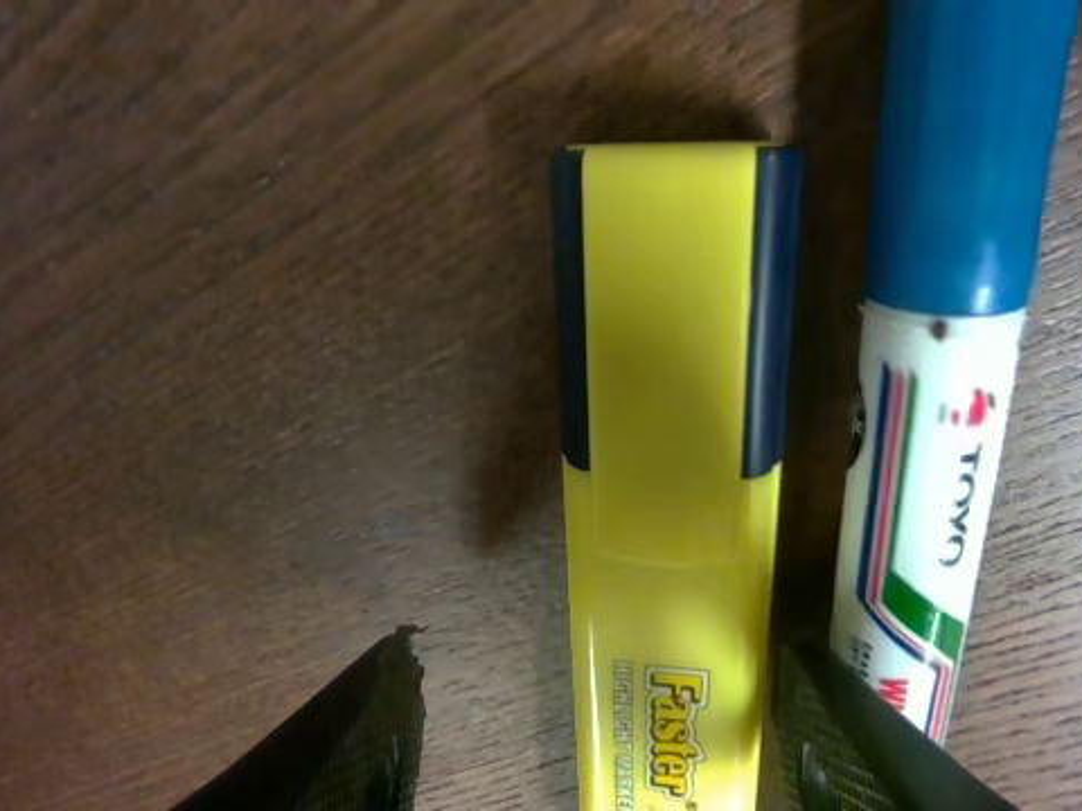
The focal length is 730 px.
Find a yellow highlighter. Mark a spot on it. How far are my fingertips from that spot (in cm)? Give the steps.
Where the fingertips would meet: pixel (600, 671), depth: about 9.5 cm
Yellow highlighter: pixel (663, 451), depth: about 7.4 cm
Ahead = object depth - fingertip depth = 7.4 - 9.5 = -2.1 cm
Right of the fingertips: about 0.6 cm
Down from the fingertips: about -3.0 cm
Total distance = sqrt(ahead^2 + right^2 + down^2) = sqrt((-2.1)^2 + 0.6^2 + (-3.0)^2) = 3.7 cm
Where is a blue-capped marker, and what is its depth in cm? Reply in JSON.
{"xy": [959, 226], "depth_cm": 6.4}
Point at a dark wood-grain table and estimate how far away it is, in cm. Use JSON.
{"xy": [183, 293], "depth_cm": 9.4}
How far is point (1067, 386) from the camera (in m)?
0.081
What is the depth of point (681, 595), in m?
0.081
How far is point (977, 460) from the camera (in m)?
0.071
